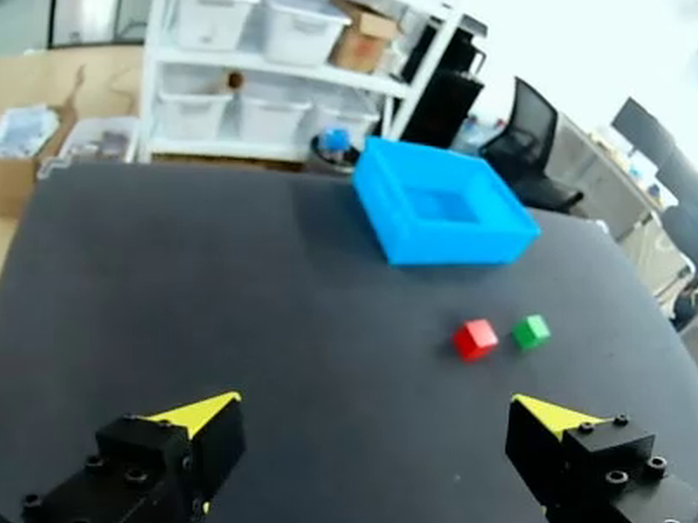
- How much distance separates the camera from the spot at pixel (584, 4)?
- 68.6 inches.
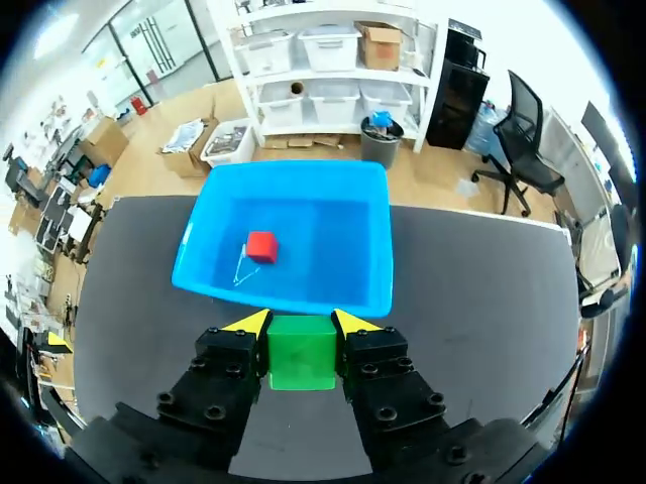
- How much distance separates the camera from the green cube at (301, 355)?
- 3.4 inches.
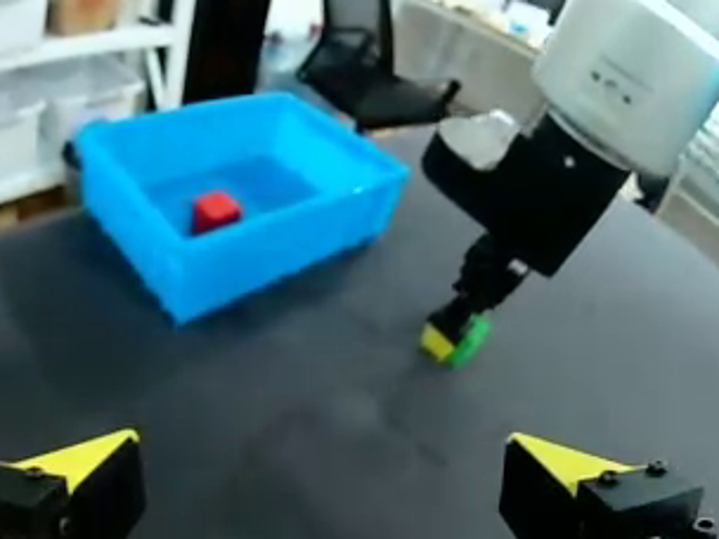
- How much distance separates the camera from the box at (162, 247)?
- 11.2 inches.
